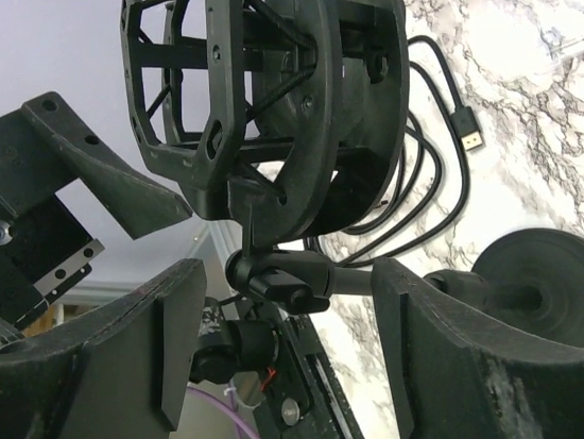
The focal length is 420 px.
| depth reading for the point at (415,402) | 3.8 inches |
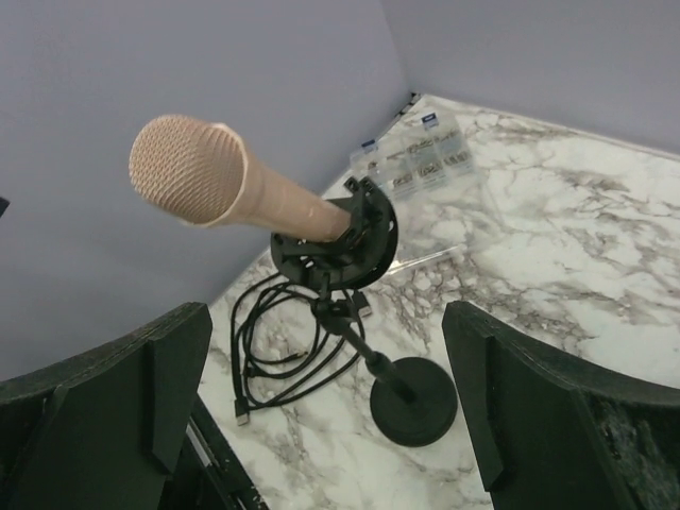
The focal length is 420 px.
| depth reading for the point at (259,364) | 25.4 inches |
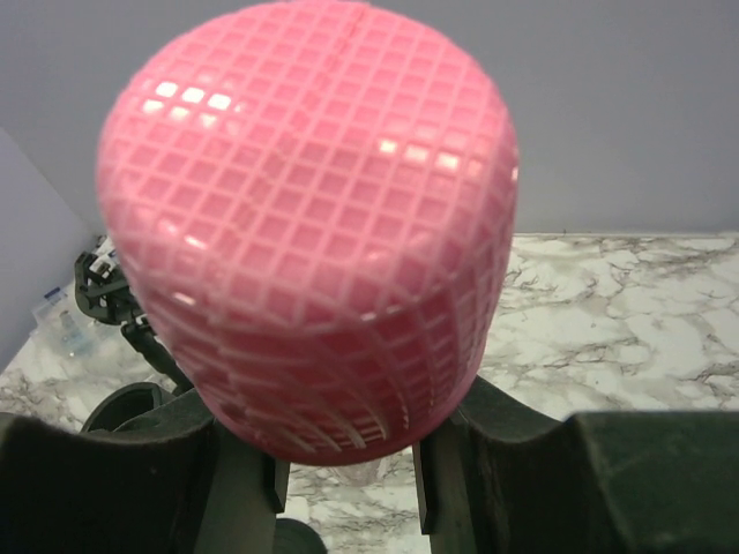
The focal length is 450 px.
| depth reading for the point at (65,389) | 26.3 inches |
